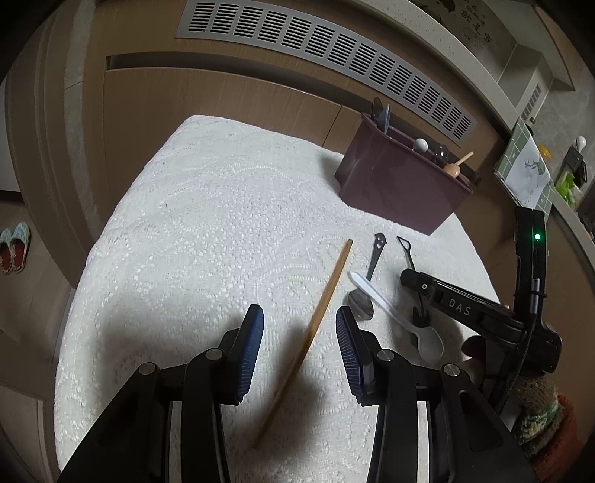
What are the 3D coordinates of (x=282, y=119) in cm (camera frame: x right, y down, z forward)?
(-2.7, -22.2, 34.1)

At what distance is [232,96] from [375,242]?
312 millimetres

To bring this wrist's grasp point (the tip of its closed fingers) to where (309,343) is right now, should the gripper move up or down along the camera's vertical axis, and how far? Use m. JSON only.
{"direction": "down", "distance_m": 0.030}

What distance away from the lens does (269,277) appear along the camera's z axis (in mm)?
173

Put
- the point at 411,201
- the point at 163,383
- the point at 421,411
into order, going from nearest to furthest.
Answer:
the point at 163,383 < the point at 421,411 < the point at 411,201

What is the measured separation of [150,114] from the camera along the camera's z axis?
0.285 m

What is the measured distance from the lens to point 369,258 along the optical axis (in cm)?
23.3

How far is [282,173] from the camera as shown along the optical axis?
272 mm

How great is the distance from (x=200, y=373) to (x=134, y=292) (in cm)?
9.7

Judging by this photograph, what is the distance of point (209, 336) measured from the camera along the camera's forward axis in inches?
5.07

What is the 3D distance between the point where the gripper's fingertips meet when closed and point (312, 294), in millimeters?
49

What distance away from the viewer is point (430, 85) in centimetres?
27.9

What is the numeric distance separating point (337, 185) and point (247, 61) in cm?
24.5

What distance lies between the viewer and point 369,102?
0.321 m

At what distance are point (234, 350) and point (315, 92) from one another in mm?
384

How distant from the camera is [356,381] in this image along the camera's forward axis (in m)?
0.075

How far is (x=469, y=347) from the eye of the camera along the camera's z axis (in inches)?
5.77

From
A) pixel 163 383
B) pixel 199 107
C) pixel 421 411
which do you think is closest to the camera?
pixel 163 383

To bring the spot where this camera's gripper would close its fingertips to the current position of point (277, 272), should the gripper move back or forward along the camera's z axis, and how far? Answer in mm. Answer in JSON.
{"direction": "forward", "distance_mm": 49}

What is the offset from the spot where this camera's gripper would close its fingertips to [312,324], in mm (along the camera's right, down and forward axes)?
(11, 19, 31)

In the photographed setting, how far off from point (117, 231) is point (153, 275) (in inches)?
2.17

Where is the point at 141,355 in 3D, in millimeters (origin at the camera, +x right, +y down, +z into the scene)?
(-93, 62, 102)

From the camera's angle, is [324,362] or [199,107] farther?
[199,107]

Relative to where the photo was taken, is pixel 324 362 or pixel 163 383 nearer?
pixel 163 383

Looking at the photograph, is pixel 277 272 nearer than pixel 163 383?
No

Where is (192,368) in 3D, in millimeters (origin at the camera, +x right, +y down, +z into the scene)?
(-37, 42, 68)

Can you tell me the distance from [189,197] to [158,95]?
0.852 feet
